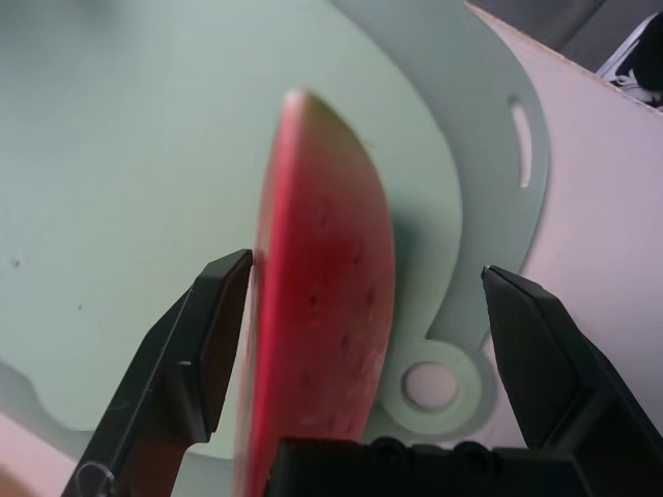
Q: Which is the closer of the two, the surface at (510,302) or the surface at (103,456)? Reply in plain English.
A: The surface at (103,456), I think.
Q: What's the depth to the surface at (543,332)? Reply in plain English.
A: The depth is 8.7 cm.
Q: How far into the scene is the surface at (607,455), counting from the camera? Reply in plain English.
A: The surface at (607,455) sits about 7.5 cm away.
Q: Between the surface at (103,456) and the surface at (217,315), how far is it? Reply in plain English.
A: My estimate is 3.3 cm.
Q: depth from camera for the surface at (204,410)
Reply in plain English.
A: Around 8.1 cm.
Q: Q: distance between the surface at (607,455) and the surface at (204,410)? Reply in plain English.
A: Close to 7.6 cm.
